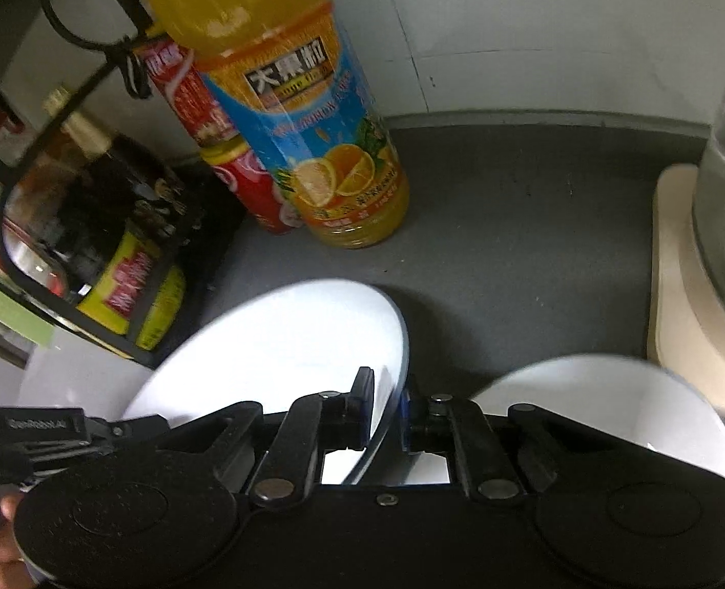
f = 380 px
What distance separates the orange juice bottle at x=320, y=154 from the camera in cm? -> 20.0 cm.
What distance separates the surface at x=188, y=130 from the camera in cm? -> 23.7 cm.
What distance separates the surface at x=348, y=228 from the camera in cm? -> 25.5 cm.
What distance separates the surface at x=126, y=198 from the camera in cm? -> 25.4 cm.
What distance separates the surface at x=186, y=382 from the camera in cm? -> 20.6 cm.
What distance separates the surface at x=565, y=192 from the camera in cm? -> 23.5 cm.
